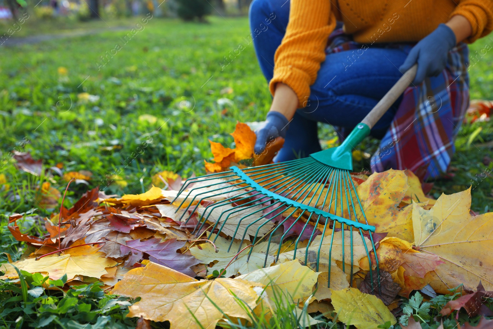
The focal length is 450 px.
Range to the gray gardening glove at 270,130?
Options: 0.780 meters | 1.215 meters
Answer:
1.215 meters
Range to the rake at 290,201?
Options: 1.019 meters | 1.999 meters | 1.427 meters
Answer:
1.019 meters
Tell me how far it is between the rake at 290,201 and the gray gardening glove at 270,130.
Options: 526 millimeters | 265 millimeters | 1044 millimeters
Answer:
265 millimeters
